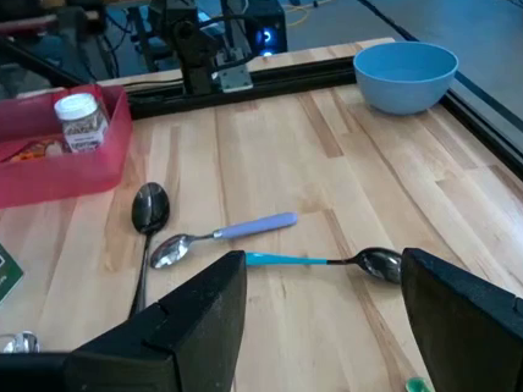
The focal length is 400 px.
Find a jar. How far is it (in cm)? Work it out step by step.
Location: (81, 114)
Opposite edges: (73, 94), (93, 149)
Size in pixels = sqrt((93 - 73)**2 + (149 - 94)**2) = 59 px
True size ~ 6.8 cm
Distance = focal length * true size / size in pixels = 400 * 6.8 / 59 = 46.1 cm
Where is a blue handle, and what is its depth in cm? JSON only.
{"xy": [279, 220], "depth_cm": 43.8}
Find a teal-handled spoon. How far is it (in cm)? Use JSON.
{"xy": [376, 260], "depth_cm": 37.3}
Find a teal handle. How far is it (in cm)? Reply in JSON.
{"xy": [257, 259], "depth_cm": 39.6}
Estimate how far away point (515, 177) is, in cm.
47.6
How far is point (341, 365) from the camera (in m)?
0.319
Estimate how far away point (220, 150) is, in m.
0.567
